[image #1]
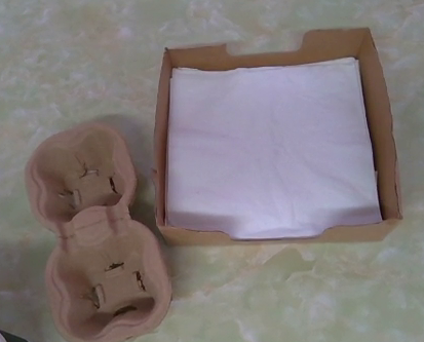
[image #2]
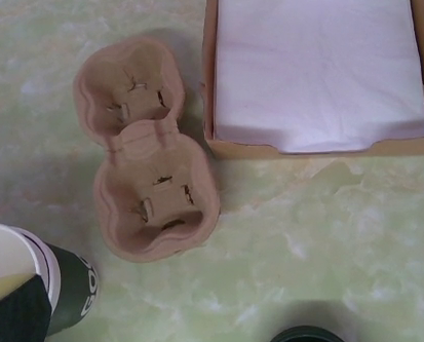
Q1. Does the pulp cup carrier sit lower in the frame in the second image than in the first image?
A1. no

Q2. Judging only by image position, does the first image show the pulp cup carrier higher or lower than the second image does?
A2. lower

